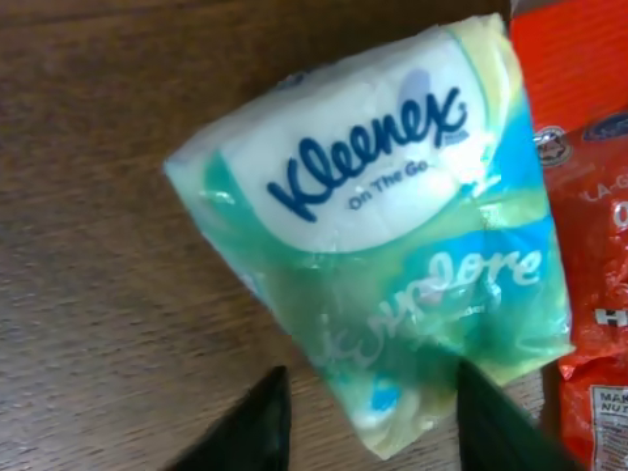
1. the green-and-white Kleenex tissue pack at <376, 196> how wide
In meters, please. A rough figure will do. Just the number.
0.05
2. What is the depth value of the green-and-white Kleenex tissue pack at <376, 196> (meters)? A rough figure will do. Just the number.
0.07
